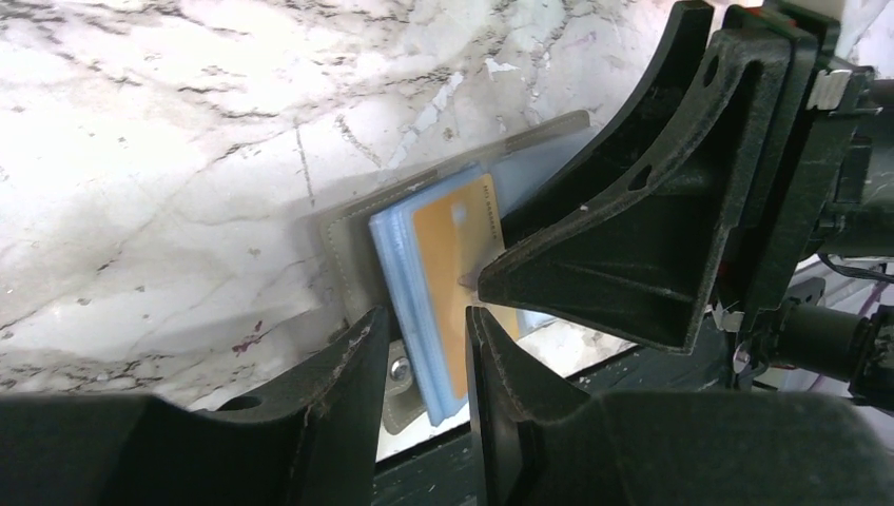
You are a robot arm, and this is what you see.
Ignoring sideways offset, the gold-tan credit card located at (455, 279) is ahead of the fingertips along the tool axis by 30 millimeters.
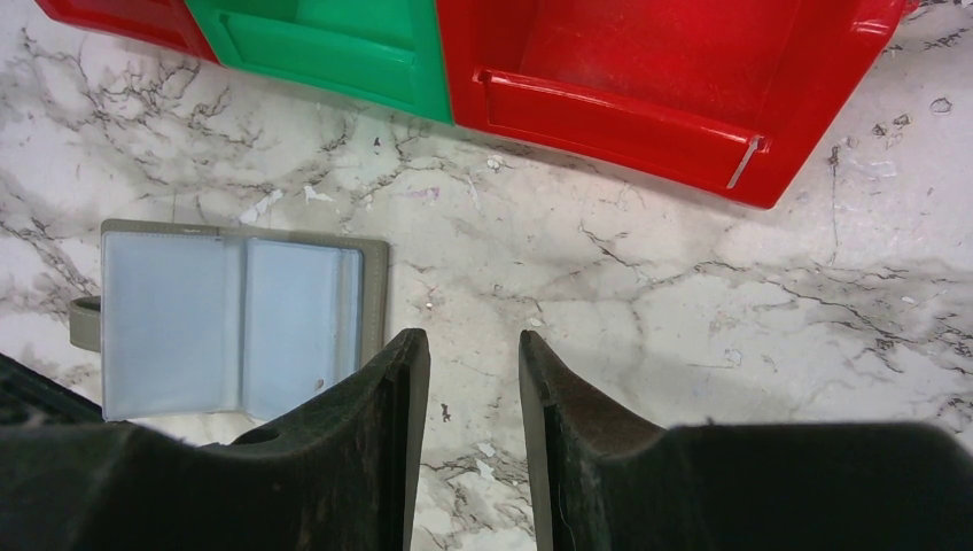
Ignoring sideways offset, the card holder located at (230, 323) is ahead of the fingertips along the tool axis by 70 millimeters.
